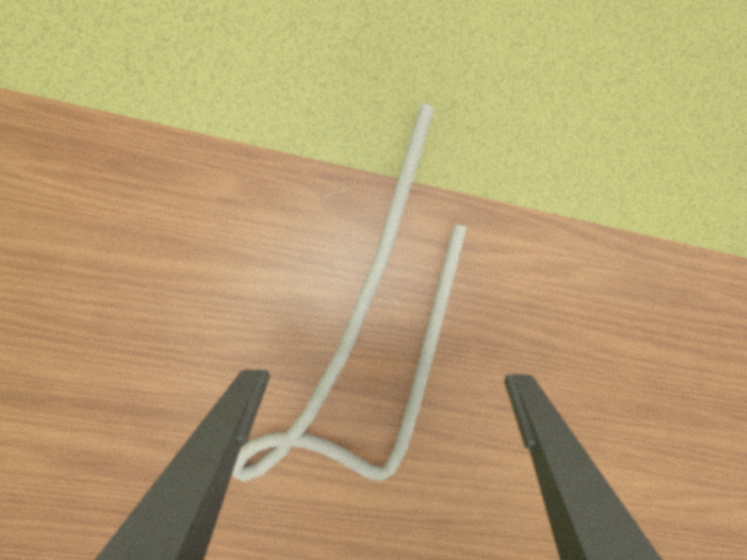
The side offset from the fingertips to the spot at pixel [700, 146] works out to 0.157 metres to the right.
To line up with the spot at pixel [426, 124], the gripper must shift right.
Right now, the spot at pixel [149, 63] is 0.162 metres from the gripper tips.
